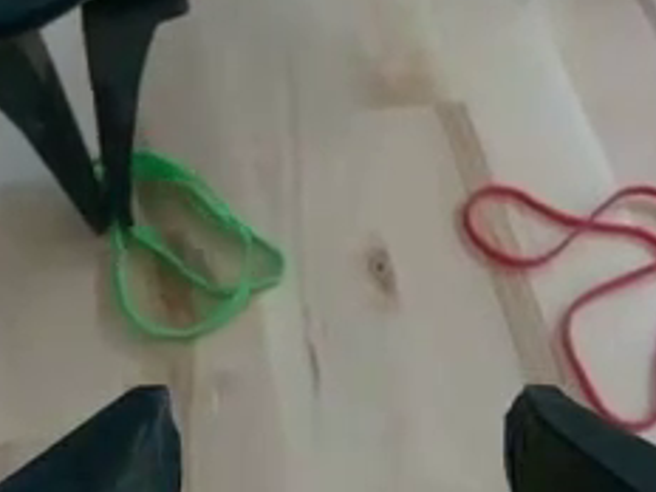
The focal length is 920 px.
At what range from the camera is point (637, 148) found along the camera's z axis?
0.340 meters

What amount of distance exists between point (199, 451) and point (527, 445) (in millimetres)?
171

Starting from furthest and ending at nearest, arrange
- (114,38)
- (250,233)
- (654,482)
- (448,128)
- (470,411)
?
1. (448,128)
2. (250,233)
3. (470,411)
4. (114,38)
5. (654,482)

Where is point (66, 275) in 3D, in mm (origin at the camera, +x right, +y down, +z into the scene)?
(-82, 9, 282)

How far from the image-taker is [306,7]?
1.187 feet

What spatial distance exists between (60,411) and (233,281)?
0.066m

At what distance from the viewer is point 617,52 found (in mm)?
366

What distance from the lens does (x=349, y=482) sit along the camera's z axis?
10.09 inches

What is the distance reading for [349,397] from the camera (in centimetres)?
27.1

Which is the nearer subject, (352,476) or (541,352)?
(352,476)

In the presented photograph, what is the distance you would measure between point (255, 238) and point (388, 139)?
0.214 feet

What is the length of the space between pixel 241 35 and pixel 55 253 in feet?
0.380

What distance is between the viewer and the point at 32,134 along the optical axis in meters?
0.260

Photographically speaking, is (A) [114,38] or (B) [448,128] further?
(B) [448,128]

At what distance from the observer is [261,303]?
285 millimetres

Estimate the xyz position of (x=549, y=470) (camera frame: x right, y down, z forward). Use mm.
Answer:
(22, 23, 93)

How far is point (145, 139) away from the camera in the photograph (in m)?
0.315

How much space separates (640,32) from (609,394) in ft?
0.535

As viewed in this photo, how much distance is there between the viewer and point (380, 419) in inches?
10.55

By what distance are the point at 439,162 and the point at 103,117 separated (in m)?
0.120

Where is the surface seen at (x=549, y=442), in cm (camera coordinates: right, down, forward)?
(2.2, 2.0, 9.3)

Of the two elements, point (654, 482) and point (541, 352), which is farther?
point (541, 352)

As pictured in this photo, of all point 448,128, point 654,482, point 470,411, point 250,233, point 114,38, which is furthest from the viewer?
point 448,128
